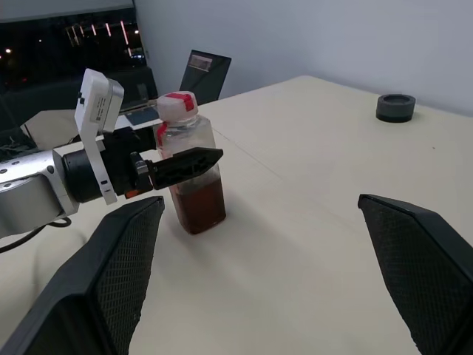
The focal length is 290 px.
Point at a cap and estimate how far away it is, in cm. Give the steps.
Position in the image: (176, 106)
Edge pixels: (157, 110), (195, 102)
Apparent size = sqrt((195 - 157)**2 + (110 - 102)**2) = 39 px
True size ~ 4.0 cm
Distance from the camera = focal length * true size / apparent size = 290 * 4.0 / 39 = 29.7 cm
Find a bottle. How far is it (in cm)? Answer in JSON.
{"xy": [197, 197], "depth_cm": 33.3}
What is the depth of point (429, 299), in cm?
6.7
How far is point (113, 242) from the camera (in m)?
0.067
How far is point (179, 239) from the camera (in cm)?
35.1
